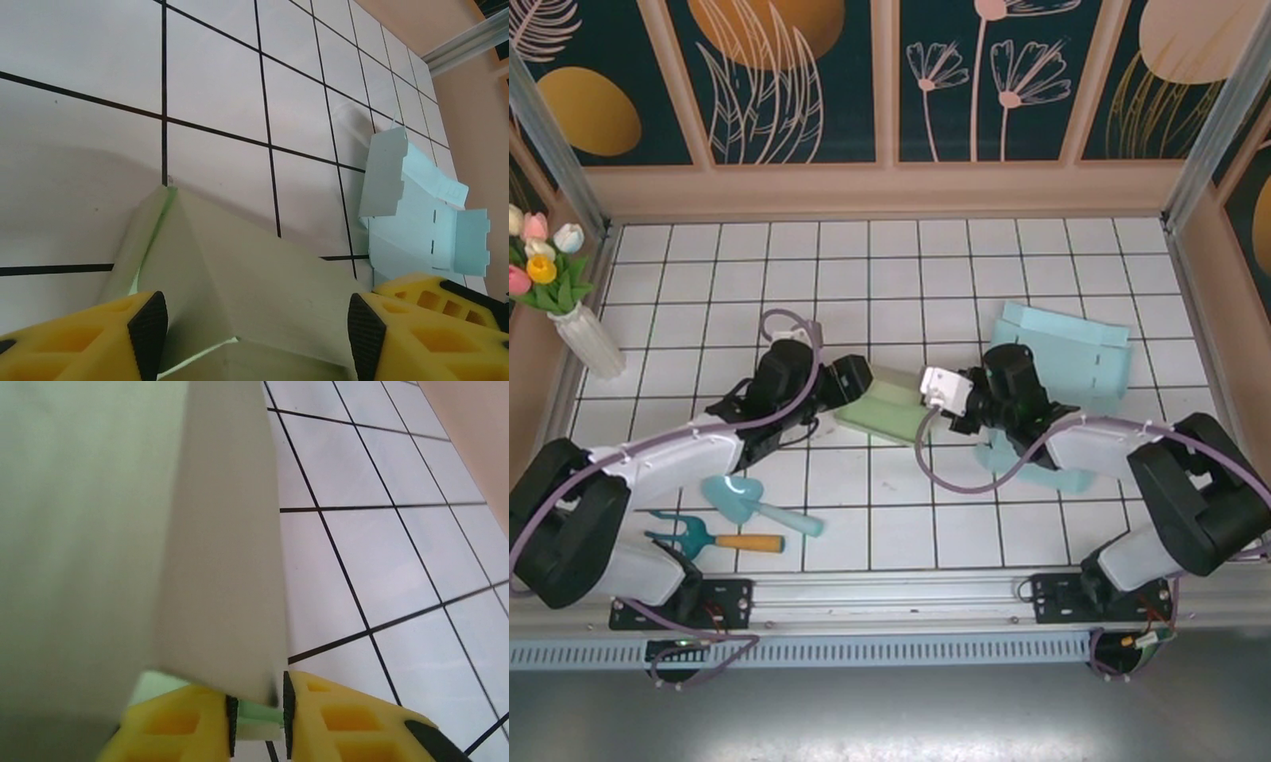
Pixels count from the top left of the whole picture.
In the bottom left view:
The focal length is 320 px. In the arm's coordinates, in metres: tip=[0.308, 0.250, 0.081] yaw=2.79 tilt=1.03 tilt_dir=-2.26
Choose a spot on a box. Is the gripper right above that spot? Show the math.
Box: pixel (119, 524)
Where the gripper would land: (189, 708)
Offset right in the image ≈ -0.047 m
Offset up in the image ≈ 0.068 m
Image right, in the arm's axes = (cos(yaw), sin(yaw)) = (cos(2.79), sin(2.79)) = (-0.939, 0.344)
Image up, in the arm's axes = (-sin(yaw), cos(yaw)) = (-0.344, -0.939)
Move = offset right × image right + offset up × image up = -0.047 × (-0.939, 0.344) + 0.068 × (-0.344, -0.939) = (0.021, -0.080) m
Target = tip + move = (0.308, 0.250) + (0.021, -0.080) = (0.329, 0.170) m
Length of the move = √(0.021² + (-0.080)²) = 0.083 m
Lined up (within 0.02 m)? 0.083 ≥ 0.02, so no
